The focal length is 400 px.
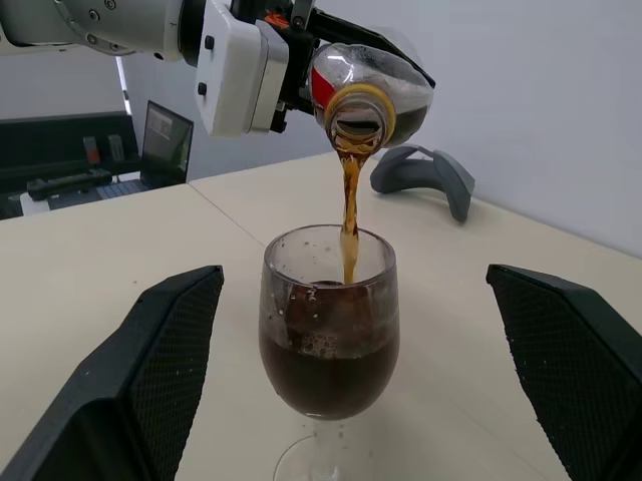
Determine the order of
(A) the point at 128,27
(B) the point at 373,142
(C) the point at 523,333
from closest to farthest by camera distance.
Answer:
(C) the point at 523,333, (B) the point at 373,142, (A) the point at 128,27

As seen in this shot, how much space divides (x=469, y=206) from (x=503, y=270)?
1.966 ft

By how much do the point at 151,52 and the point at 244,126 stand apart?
0.328ft

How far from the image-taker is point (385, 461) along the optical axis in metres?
0.278

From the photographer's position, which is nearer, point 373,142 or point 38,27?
point 373,142

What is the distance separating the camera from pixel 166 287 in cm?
8.0

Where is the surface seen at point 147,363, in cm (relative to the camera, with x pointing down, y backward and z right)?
(1.9, -6.2, -2.6)

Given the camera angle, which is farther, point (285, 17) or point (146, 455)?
point (285, 17)

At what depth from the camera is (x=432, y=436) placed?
0.295m

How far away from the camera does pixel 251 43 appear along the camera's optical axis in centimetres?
15.4

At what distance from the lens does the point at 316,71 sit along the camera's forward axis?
14.6 centimetres

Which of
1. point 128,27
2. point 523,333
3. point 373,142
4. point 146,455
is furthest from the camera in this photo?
point 128,27

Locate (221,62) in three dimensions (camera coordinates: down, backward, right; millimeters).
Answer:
(-72, -159, -38)

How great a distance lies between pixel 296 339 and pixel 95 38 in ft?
0.675

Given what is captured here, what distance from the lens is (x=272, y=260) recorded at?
195mm

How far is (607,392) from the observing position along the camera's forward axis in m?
0.063

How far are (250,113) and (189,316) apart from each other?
118 mm

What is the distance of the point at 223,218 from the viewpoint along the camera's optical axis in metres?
0.621

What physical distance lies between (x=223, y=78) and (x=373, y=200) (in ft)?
1.736

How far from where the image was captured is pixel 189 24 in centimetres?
21.3

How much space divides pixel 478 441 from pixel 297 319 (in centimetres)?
20.8

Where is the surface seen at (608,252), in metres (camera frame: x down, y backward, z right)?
(0.014, -0.542, 0.402)

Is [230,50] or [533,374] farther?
[230,50]
